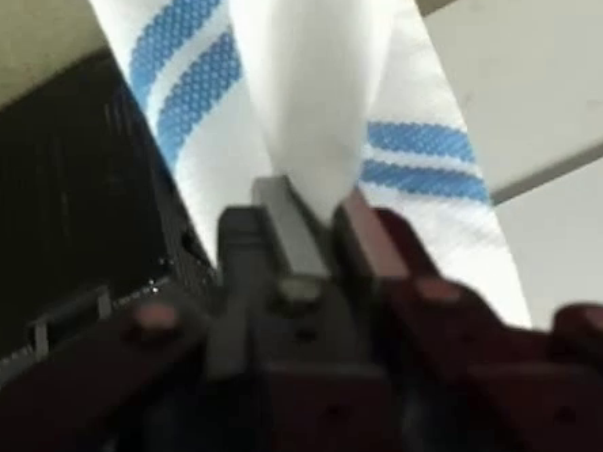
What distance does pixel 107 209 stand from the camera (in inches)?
71.61

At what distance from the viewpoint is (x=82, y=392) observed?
10.6 centimetres

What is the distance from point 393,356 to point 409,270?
15 mm

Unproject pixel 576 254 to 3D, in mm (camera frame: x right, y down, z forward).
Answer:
(510, 48, 2038)

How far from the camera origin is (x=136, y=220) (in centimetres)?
178.0

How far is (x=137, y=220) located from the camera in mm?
1776

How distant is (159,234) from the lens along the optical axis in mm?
1742

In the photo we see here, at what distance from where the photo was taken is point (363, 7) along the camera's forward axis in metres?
0.156

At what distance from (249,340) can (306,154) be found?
1.65 inches

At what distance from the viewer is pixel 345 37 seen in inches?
6.14

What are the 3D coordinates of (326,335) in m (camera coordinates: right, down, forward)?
(0.003, 0.013, 0.124)

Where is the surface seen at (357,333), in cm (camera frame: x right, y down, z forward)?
(0.6, 1.3, 12.6)

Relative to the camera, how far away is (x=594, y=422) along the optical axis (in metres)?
0.105

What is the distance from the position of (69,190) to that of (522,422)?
1845mm

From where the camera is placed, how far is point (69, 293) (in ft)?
5.791
